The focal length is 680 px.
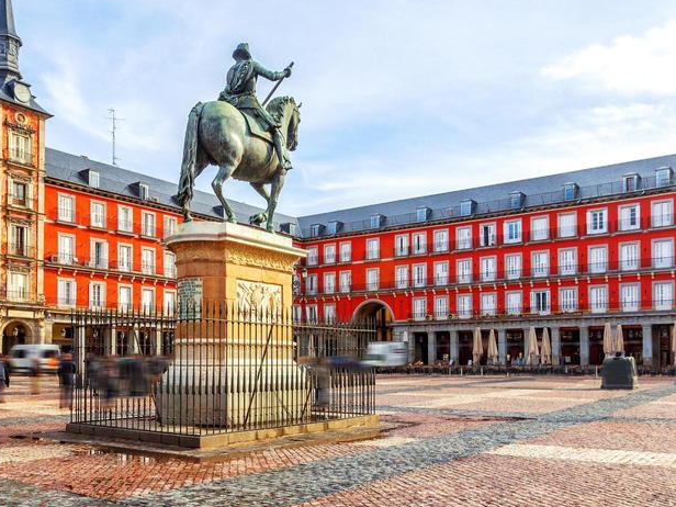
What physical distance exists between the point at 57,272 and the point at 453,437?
38540 mm

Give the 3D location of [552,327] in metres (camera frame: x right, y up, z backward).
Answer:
(14.68, -5.12, -46.41)

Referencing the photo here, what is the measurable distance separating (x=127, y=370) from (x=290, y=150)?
255 inches

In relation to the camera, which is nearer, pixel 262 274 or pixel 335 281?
pixel 262 274

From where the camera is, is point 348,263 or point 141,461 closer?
point 141,461

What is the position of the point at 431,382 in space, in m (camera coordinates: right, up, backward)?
(4.22, -5.81, -30.35)

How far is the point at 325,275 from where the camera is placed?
58.4 metres

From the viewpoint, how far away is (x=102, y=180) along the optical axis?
4948 cm

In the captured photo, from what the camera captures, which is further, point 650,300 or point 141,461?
point 650,300

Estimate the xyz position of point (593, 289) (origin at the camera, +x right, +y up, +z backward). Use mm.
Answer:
(16986, -2428, -45301)

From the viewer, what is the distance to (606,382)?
75.2 ft

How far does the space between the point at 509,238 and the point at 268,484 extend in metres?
45.1

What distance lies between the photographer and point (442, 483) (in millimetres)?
6637

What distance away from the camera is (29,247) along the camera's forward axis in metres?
41.9

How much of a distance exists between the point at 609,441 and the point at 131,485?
6799mm

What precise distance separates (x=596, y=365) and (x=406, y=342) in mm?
16344

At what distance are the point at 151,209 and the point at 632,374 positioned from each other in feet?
120

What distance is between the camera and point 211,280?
9817mm

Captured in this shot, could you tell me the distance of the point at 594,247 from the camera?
150ft

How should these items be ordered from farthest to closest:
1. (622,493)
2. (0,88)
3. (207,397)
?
(0,88), (207,397), (622,493)

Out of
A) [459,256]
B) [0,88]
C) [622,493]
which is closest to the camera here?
[622,493]

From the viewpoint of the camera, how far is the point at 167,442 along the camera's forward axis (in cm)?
863

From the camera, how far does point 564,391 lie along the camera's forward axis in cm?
2269
